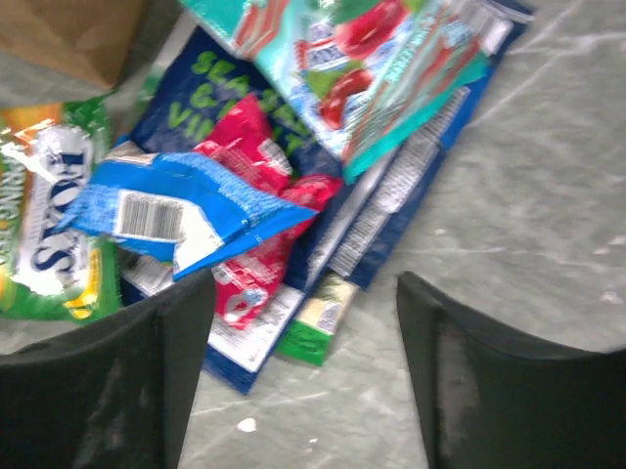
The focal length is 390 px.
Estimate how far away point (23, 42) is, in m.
0.221
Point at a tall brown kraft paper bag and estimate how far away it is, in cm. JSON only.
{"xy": [79, 38], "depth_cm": 21.0}
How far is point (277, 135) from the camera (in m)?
0.211
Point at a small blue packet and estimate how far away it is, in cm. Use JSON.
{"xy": [172, 207], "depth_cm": 18.9}
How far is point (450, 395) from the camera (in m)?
0.089
